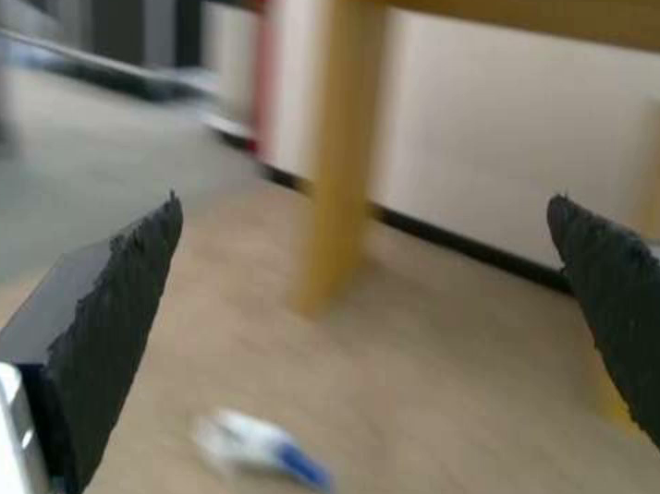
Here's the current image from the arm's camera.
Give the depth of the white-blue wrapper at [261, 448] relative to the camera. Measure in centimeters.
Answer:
I'd estimate 71.4 centimeters.
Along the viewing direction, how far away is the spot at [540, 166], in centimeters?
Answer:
The spot at [540, 166] sits about 136.6 centimeters away.
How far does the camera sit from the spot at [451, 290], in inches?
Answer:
Somewhere near 51.0 inches.
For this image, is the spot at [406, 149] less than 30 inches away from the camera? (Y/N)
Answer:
N
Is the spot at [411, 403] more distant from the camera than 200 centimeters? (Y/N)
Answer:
N
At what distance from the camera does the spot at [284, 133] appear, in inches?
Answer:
Estimated at 67.9 inches.
